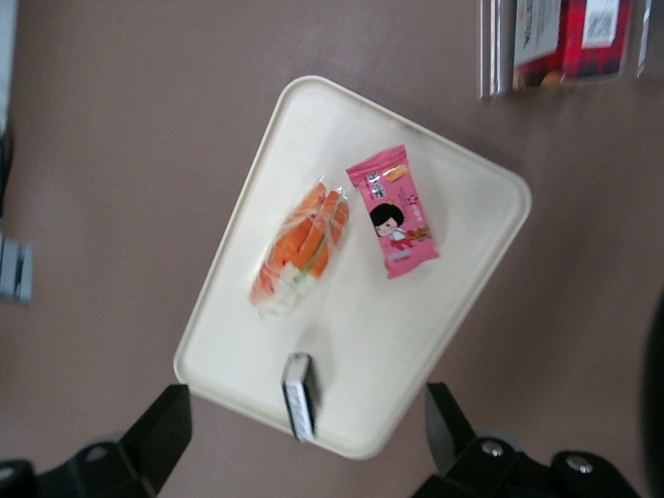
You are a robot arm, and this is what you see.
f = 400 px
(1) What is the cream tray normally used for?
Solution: It is used for holding or carrying things.
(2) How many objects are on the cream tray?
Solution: Three
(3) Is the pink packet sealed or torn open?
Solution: Sealed
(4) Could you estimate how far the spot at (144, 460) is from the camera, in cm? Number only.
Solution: 10.7
